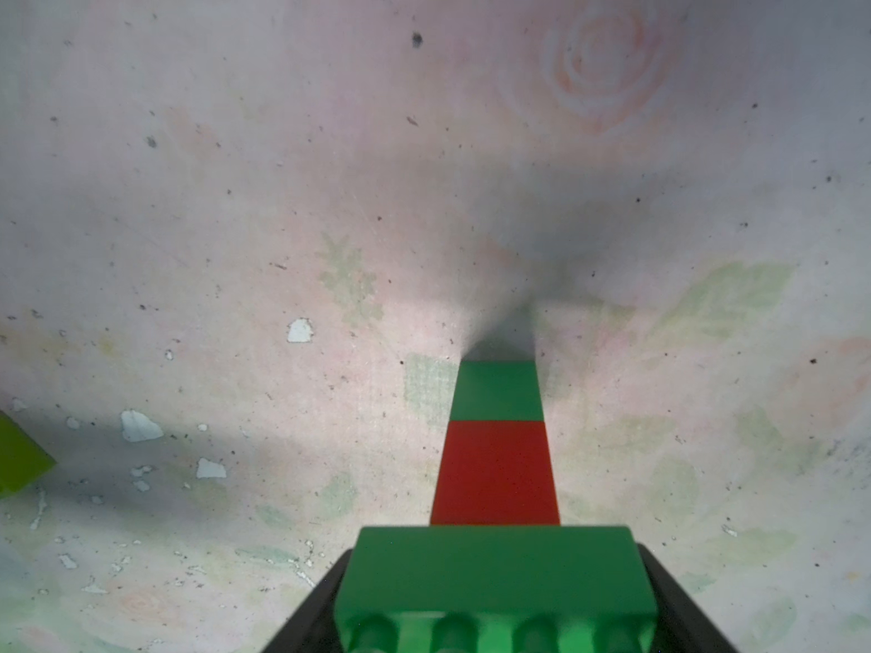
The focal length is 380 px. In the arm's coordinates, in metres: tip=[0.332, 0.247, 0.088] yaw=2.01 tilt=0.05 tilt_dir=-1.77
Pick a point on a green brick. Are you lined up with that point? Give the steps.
Green brick: at (497, 388)
Where the gripper would land: (495, 388)
Error right in the image ~ 0.001 m
Error up in the image ~ 0.012 m
Image right, in the arm's axes = (cos(yaw), sin(yaw)) = (cos(2.01), sin(2.01)) = (-0.425, 0.905)
Image up, in the arm's axes = (-sin(yaw), cos(yaw)) = (-0.905, -0.425)
Move = error right * image right + error up * image up = 0.001 * (-0.425, 0.905) + 0.012 * (-0.905, -0.425) = (-0.011, -0.004) m
Goal = tip + move = (0.332, 0.247) + (-0.011, -0.004) = (0.321, 0.243) m
Distance to move = sqrt((-0.011)**2 + (-0.004)**2) = 0.012 m
Lined up (within 0.02 m)? 0.012 < 0.02, so yes
